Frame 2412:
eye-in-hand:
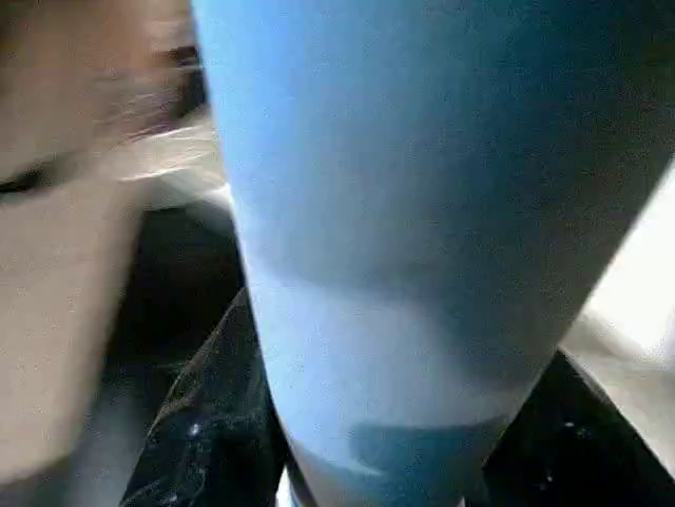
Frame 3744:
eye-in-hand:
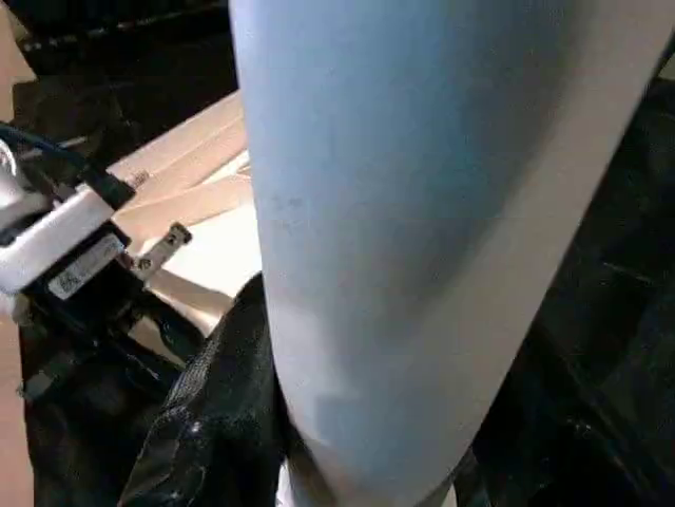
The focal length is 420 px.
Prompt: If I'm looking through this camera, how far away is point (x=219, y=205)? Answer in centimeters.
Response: 36 cm.

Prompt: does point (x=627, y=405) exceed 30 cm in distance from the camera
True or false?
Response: False.

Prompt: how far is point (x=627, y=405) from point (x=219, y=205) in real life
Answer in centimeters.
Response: 31 cm.

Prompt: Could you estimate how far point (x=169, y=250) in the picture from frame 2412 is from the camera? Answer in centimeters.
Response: 28 cm.

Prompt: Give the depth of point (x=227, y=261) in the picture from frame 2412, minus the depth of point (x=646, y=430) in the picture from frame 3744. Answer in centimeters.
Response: 8 cm.

